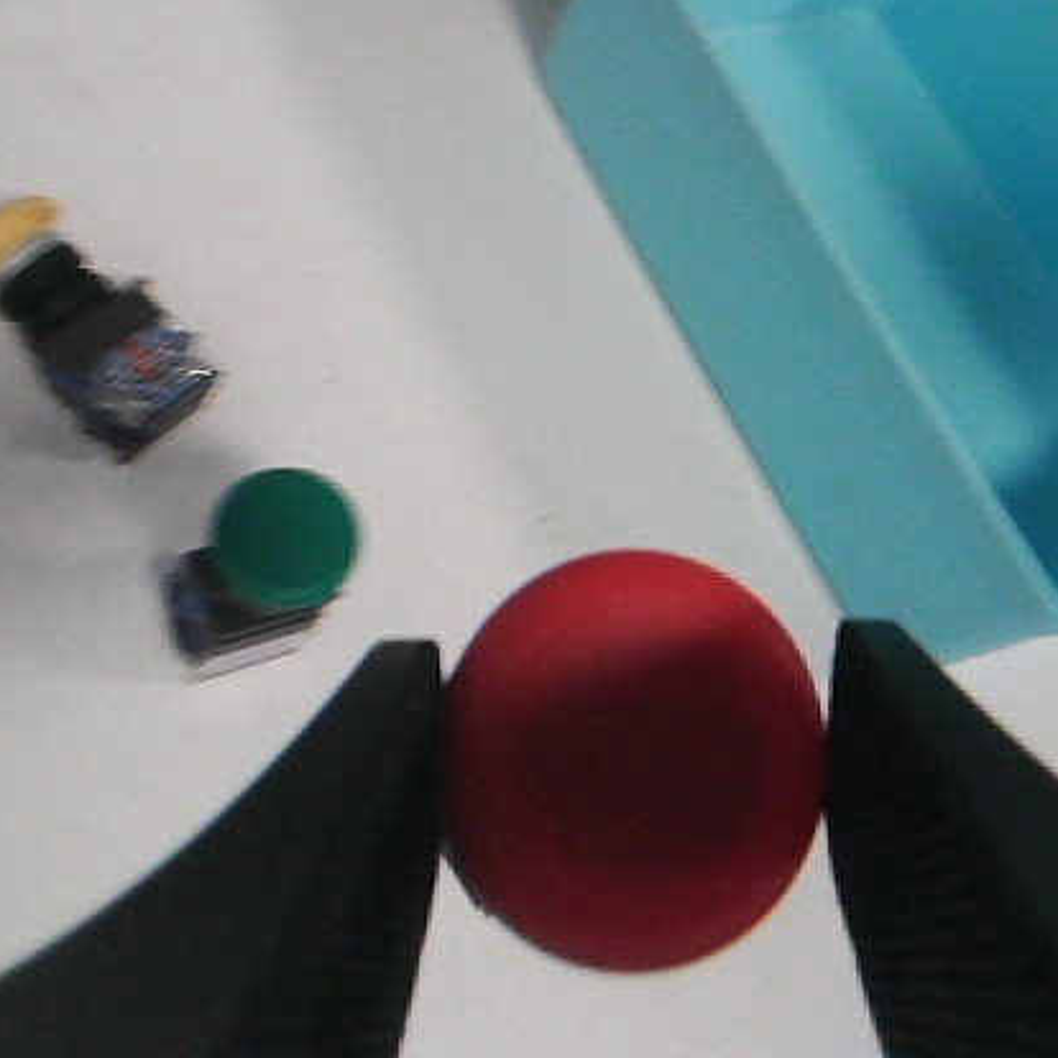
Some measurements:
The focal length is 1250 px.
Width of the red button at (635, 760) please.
approximately 3.5 cm
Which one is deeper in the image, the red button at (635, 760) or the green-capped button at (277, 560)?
the green-capped button
